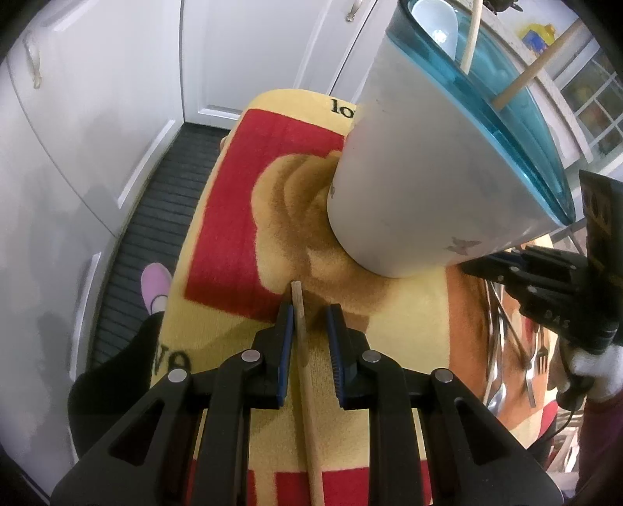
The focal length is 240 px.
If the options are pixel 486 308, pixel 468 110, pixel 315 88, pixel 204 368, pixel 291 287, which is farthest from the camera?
pixel 315 88

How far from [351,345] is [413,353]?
0.249ft

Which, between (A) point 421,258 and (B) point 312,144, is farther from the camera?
(B) point 312,144

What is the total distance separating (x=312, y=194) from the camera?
0.520ft

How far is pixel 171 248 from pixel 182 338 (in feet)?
1.89

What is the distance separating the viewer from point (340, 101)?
21.0 cm

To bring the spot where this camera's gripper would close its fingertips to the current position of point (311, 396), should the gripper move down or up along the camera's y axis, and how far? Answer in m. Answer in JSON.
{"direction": "down", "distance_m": 0.040}

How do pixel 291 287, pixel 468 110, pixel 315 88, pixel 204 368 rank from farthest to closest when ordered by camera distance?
pixel 315 88, pixel 291 287, pixel 204 368, pixel 468 110

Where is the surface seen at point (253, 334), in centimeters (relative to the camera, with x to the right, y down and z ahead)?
(-2.8, 4.0, 11.6)

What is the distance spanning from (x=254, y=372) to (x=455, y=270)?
174 millimetres

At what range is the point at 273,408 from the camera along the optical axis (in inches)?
2.64

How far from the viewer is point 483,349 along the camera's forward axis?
0.15m

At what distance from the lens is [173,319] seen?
0.11 meters

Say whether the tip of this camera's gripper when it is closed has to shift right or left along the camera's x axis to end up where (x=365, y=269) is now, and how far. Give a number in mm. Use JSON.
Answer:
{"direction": "right", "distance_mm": 37}

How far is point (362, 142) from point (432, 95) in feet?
0.15

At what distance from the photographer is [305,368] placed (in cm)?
11.6

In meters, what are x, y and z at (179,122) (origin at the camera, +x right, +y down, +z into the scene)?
(-0.438, -0.451, 0.643)

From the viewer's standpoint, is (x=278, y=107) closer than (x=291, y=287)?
No

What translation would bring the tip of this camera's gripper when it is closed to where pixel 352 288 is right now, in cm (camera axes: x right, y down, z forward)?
(2.7, -1.5, 1.0)

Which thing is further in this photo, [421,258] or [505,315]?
[505,315]

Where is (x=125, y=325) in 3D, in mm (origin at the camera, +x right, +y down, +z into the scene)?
(-480, 186, 479)

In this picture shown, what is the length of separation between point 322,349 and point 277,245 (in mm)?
64

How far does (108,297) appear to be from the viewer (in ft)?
1.59

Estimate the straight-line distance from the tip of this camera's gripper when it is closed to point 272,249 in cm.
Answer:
4.3

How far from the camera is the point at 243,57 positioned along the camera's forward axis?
454 mm

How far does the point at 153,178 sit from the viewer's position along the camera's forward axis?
63.1 cm

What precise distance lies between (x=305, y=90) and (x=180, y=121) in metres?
0.69
